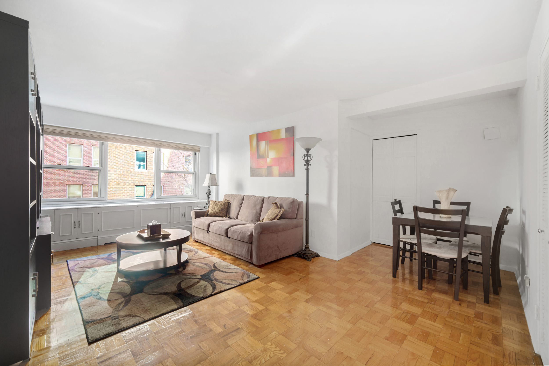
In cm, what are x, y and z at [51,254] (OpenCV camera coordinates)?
(-215, 69, 228)

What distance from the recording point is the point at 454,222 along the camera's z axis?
8.20 feet

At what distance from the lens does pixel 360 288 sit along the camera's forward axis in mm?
2695

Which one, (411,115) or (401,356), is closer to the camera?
(401,356)

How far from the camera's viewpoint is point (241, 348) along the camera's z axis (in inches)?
66.8

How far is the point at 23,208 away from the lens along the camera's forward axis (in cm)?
148

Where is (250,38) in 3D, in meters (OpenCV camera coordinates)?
(-0.21, -1.27, 2.09)

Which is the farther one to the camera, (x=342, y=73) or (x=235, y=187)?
(x=235, y=187)

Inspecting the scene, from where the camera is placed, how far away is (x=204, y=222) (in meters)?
4.38

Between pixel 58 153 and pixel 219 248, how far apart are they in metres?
3.50

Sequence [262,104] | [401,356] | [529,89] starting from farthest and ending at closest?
1. [262,104]
2. [529,89]
3. [401,356]

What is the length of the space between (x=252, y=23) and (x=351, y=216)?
319cm

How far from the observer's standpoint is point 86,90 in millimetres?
3377

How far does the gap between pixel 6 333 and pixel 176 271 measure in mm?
1782

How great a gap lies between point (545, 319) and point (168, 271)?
353 centimetres

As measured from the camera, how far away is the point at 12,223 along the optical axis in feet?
4.73

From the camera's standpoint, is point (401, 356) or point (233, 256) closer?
point (401, 356)

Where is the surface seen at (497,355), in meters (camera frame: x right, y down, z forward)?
(1.53, 1.18, 1.63)

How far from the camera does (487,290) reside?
2.34 metres

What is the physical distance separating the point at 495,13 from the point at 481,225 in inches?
74.5

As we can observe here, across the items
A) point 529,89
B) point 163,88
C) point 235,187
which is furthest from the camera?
point 235,187

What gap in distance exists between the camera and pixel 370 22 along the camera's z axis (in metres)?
1.88

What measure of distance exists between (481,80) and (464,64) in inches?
11.8
